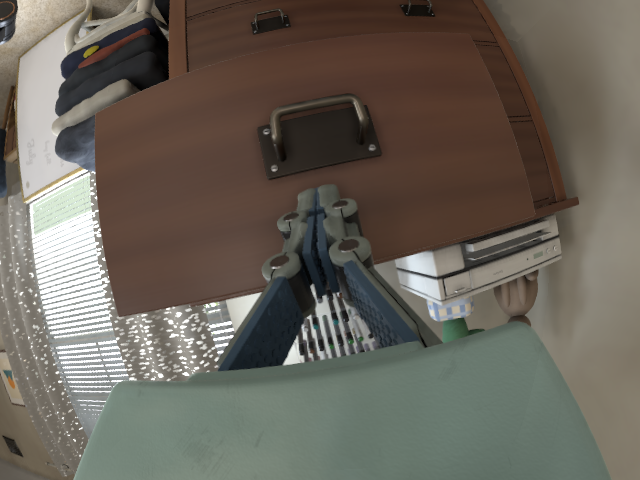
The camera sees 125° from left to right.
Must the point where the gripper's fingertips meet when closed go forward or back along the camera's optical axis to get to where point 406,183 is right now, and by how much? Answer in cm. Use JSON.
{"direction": "forward", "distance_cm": 4.3}

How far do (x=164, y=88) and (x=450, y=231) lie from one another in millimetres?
270

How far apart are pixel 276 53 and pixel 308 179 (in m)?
0.118

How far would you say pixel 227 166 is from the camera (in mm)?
209

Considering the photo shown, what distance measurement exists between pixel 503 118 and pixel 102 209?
1.210ft

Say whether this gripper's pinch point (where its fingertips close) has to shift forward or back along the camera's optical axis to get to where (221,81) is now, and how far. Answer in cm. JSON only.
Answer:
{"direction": "forward", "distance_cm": 4.0}

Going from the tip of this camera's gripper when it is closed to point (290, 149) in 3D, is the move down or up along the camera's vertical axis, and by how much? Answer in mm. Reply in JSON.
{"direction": "up", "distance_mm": 53}

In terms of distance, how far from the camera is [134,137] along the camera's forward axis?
20.7 centimetres

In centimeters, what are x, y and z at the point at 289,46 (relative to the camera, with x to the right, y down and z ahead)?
(-2.6, -16.6, 21.3)

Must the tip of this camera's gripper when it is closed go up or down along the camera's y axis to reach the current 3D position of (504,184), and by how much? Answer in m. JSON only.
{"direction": "up", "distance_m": 0.035}

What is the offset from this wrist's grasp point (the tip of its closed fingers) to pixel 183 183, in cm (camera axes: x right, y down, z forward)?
(-10.7, -3.0, 3.7)

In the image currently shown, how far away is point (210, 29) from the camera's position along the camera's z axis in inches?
20.98

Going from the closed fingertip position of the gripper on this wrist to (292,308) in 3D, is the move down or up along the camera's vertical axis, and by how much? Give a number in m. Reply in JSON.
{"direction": "down", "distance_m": 0.040}

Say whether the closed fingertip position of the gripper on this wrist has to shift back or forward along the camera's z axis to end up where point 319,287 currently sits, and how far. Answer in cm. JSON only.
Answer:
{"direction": "back", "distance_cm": 4.5}

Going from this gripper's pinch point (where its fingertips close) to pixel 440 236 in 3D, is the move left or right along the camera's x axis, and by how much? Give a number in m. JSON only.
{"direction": "right", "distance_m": 0.092}

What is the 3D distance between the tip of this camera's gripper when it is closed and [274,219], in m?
0.052

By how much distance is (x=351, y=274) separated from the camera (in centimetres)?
9.7

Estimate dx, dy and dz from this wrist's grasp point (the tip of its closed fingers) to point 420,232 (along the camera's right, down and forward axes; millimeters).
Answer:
(75, 8, 43)

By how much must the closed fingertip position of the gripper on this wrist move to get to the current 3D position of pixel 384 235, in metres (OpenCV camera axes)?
(0.046, 0.010, 0.042)

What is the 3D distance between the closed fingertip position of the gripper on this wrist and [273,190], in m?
0.058
